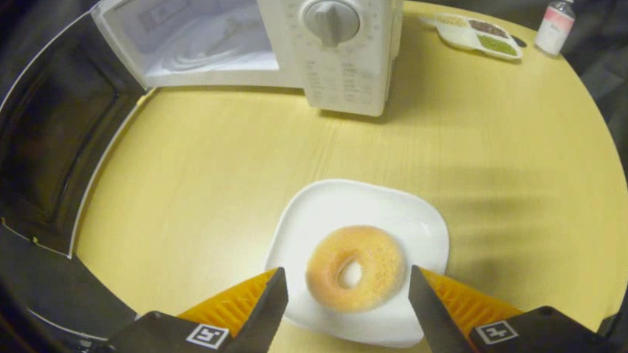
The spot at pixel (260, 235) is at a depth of 21 centimetres.
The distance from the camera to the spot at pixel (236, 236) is 22 centimetres.
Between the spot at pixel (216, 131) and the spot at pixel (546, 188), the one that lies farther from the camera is the spot at pixel (216, 131).
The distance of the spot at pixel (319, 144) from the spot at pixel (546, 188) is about 25 centimetres.
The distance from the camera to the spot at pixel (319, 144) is 25 centimetres.
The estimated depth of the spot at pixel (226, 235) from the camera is 22 centimetres.
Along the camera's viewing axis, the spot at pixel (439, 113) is 23 centimetres out.
